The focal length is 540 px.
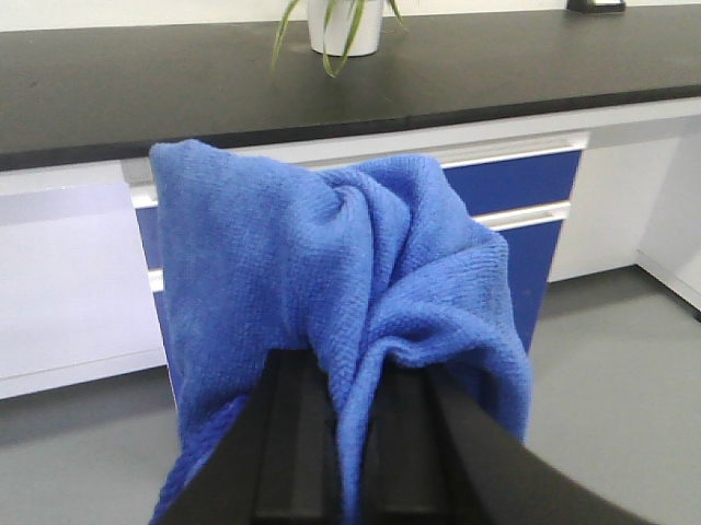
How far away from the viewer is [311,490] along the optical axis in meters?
0.07

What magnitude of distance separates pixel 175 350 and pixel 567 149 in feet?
3.31

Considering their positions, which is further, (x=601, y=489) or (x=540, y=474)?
(x=601, y=489)

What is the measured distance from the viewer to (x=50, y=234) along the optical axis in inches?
44.43

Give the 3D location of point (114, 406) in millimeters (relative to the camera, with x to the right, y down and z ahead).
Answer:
(-568, 391, 1317)

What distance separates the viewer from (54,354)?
1276 mm

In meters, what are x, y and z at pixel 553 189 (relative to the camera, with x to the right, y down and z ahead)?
(0.391, -0.105, 1.053)

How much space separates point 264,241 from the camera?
117mm

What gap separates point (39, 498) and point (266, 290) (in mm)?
1275

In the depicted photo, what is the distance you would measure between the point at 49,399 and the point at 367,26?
3.730ft

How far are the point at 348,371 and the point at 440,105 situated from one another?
0.84 metres

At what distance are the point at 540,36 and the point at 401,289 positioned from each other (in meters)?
1.37

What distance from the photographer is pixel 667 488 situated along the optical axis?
115.7 cm

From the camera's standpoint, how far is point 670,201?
1652 mm

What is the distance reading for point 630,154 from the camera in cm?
155.4

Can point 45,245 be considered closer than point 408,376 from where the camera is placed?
No

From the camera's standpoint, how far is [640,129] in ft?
4.95

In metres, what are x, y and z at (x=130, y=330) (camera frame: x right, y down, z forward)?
(-0.527, 0.209, 1.312)

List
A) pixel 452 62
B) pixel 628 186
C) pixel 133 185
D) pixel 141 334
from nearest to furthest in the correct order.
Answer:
pixel 133 185, pixel 452 62, pixel 141 334, pixel 628 186

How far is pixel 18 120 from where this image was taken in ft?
2.54

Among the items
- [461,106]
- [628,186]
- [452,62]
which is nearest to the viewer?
[461,106]

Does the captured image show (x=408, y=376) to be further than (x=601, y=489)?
No

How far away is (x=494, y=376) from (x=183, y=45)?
1.19 meters
